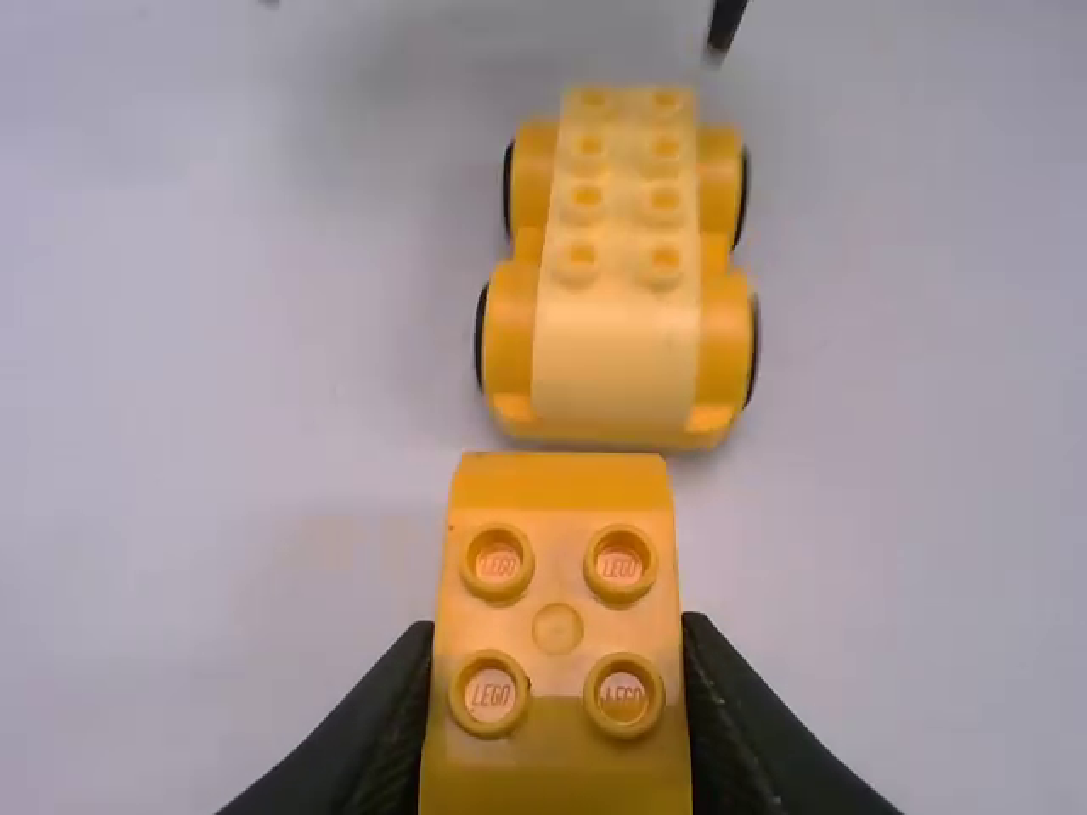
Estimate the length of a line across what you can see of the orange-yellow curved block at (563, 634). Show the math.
Physical size ≈ 3.1 cm
Edge pixels: (435, 634), (680, 634)
Size in the image = 680 - 435 = 245 px
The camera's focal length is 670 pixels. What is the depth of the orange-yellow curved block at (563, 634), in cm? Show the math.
Distance = focal length × physical size / size in the image = 670 × 3.1 / 245 = 8.5 cm
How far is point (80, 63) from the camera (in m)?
0.234
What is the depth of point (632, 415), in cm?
13.4
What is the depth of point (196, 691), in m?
0.133
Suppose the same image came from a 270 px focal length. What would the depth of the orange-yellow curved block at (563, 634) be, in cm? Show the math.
Distance = focal length × physical size / size in the image = 270 × 3.1 / 245 = 3.4 cm
